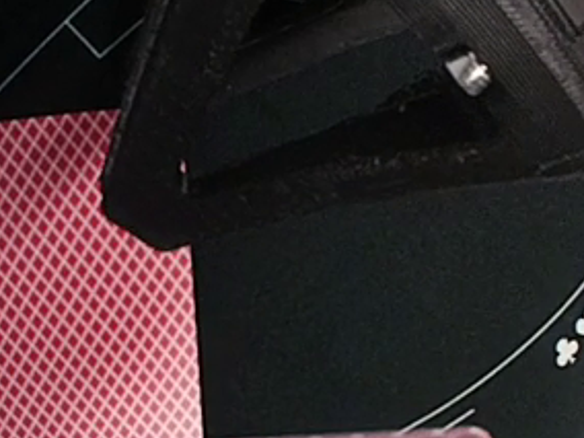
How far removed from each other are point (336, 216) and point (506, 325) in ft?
0.203

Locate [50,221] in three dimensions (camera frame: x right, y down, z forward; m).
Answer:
(-0.055, 0.000, 0.152)

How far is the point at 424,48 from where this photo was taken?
17.6 centimetres

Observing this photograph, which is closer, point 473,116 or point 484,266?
point 473,116

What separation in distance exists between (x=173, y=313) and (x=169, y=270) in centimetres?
1.1

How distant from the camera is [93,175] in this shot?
0.154 m

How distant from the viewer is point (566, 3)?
7.8 centimetres

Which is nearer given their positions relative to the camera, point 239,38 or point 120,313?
point 239,38

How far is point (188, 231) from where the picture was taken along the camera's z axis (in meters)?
0.116

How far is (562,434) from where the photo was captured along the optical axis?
20.3 cm

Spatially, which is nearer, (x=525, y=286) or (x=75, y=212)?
(x=75, y=212)

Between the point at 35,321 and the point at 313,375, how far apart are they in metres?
0.071

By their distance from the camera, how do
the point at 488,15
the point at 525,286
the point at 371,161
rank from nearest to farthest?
the point at 488,15
the point at 371,161
the point at 525,286

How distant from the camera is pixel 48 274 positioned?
0.153 meters

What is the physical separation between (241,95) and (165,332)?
0.059 metres

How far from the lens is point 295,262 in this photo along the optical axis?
0.561 ft

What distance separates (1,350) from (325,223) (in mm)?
85

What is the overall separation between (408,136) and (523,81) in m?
0.023

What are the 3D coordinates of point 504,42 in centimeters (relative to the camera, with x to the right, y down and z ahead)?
(2.6, -2.2, 8.2)

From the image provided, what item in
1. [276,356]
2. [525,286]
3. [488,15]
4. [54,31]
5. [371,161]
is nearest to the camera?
[488,15]

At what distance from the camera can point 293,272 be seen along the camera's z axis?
171 mm

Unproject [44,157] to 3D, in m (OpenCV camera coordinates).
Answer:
(-0.056, -0.015, 0.150)

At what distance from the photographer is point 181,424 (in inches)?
6.52
